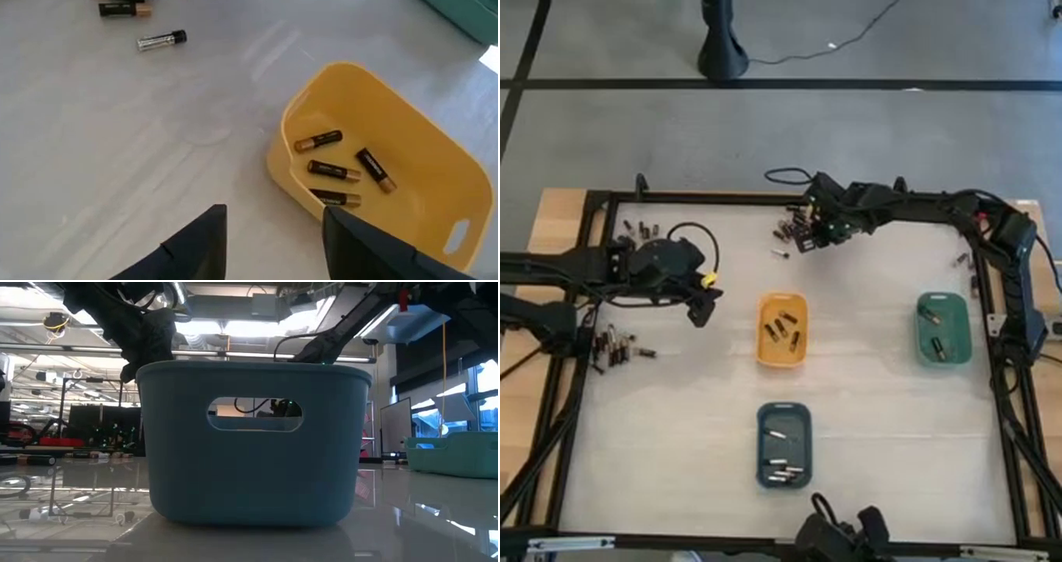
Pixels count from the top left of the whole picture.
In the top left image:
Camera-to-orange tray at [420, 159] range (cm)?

roughly 28.0 cm

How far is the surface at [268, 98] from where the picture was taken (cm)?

roughly 30.4 cm

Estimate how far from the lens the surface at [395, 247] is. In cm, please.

roughly 7.5 cm

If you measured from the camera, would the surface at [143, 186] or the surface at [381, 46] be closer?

the surface at [143, 186]

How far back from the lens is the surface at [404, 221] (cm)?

roughly 28.3 cm

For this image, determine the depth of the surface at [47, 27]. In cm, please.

roughly 27.2 cm

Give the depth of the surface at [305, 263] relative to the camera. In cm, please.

roughly 24.6 cm

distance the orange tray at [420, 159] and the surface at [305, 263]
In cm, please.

roughly 12.7 cm

